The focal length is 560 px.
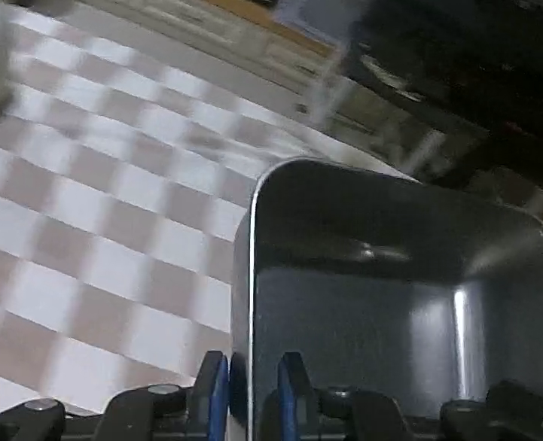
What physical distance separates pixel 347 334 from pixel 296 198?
0.167 feet

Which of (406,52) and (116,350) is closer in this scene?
(116,350)

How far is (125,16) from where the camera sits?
6.291 ft

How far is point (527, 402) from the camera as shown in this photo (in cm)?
17.3

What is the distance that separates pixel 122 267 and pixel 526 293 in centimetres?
24.4

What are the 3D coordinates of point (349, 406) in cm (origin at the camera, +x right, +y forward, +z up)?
(1.4, 9.4, -3.2)

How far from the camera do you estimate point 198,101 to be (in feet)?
1.641

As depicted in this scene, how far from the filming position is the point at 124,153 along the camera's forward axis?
413mm

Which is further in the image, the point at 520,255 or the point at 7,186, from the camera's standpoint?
the point at 7,186

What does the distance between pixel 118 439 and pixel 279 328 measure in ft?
0.366

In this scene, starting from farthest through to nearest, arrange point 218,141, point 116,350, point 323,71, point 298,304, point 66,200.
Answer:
point 323,71
point 218,141
point 66,200
point 116,350
point 298,304

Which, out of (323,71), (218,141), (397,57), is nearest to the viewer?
(218,141)

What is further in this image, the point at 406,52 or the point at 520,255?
the point at 406,52

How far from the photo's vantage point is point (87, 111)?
1.388 feet

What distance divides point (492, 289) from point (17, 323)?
0.796 feet

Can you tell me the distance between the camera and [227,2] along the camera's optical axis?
6.210 ft

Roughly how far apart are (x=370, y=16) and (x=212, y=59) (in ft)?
1.996

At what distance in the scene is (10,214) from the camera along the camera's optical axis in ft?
1.078

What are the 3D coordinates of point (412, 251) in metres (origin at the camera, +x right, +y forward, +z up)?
(0.052, 0.204, -0.012)

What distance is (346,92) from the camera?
1.634 meters

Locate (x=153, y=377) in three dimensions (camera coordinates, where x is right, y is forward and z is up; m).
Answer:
(-0.067, 0.307, -0.090)

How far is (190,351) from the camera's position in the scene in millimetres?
331

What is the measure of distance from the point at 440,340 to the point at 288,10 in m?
1.880
